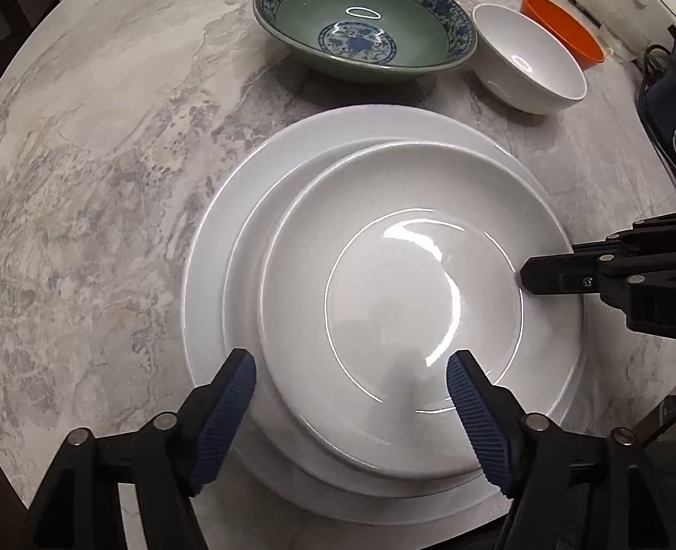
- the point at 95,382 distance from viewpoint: 0.139 m.
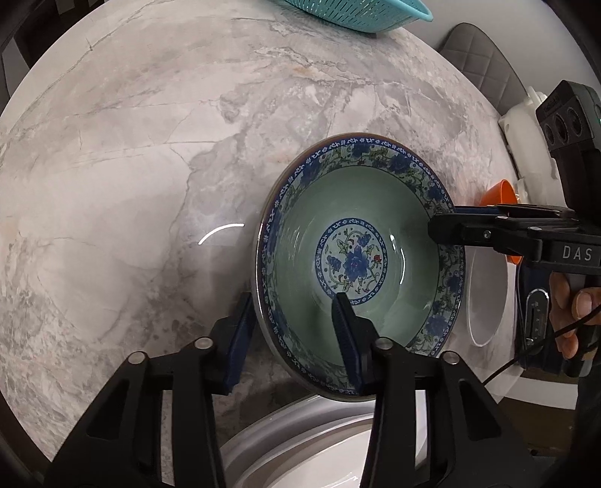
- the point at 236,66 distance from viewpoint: 0.148 m.
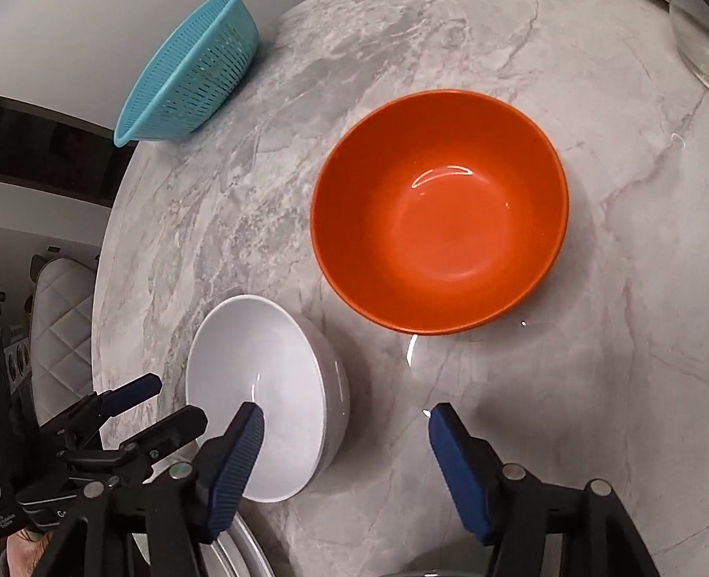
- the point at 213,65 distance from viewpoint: 0.252 m.
